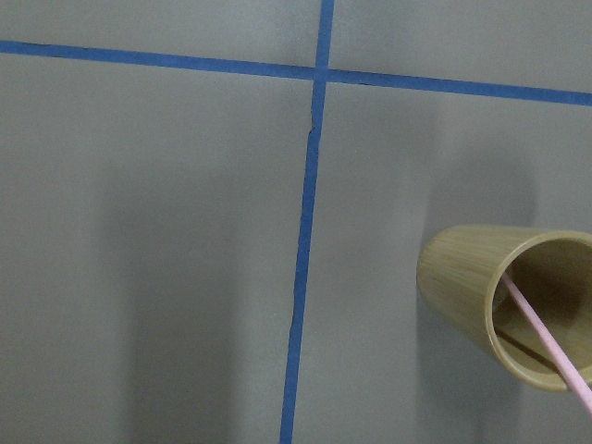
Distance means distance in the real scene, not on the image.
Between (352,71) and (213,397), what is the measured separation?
0.29 m

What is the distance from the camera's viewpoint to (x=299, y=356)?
350 millimetres

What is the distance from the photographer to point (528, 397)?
35.1cm

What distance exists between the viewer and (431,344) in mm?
350

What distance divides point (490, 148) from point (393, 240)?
0.11m

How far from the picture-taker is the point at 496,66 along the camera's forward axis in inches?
13.50

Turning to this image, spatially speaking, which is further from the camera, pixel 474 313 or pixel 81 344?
pixel 81 344

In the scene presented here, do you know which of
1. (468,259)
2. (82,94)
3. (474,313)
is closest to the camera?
(474,313)

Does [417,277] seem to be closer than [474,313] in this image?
No

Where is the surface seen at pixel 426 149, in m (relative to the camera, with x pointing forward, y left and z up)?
(0.345, -0.105, 0.057)

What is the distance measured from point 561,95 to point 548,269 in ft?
0.49

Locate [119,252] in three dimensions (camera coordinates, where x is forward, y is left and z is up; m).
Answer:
(0.346, 0.144, -0.026)

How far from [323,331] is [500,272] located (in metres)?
0.17

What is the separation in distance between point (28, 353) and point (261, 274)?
202 mm

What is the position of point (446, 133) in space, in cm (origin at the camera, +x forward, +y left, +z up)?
(34.4, -12.0, 7.0)

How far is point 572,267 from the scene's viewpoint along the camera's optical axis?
0.27 metres

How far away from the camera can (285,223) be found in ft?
1.14

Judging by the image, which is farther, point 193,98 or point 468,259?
point 193,98

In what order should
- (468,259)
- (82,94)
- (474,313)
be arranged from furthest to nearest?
1. (82,94)
2. (468,259)
3. (474,313)

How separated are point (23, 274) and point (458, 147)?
367 mm

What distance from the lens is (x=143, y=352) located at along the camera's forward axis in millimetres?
349

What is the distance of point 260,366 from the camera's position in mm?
350

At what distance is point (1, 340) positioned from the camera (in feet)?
1.14
